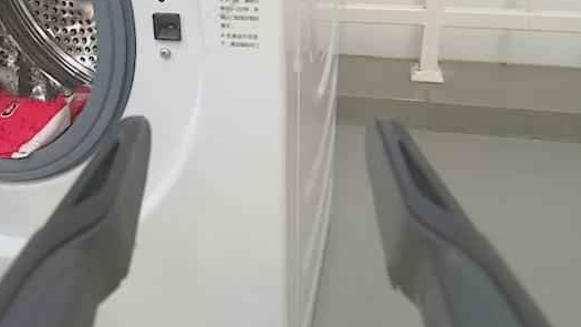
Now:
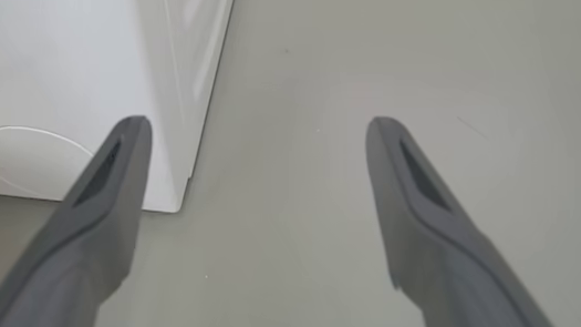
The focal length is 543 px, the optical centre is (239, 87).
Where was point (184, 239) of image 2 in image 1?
out of view
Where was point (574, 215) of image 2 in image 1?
out of view
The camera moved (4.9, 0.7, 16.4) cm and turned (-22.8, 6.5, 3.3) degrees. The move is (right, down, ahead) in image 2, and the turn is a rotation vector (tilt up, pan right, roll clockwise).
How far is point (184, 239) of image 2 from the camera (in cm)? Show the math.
In image 1: out of view, so can't triangulate
Estimated depth ≈ 50.2 cm
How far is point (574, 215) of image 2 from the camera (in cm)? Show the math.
In image 1: out of view, so can't triangulate
Estimated depth ≈ 50.8 cm
